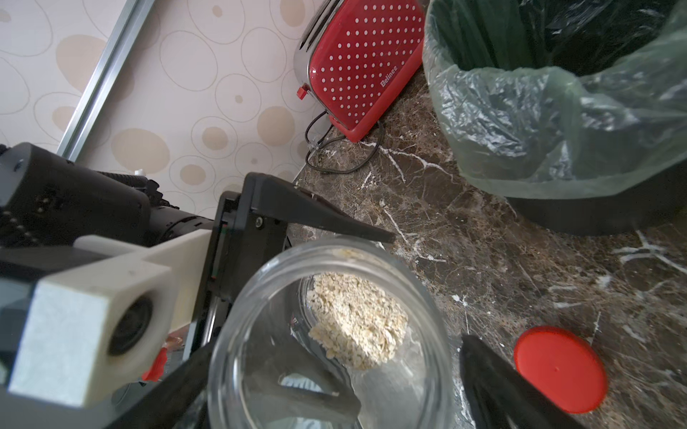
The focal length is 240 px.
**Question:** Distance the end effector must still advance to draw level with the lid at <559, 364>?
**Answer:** 8.5 cm.

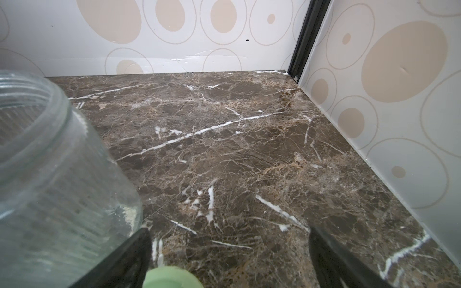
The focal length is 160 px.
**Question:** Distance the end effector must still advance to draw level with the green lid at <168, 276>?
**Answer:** 0.8 cm.

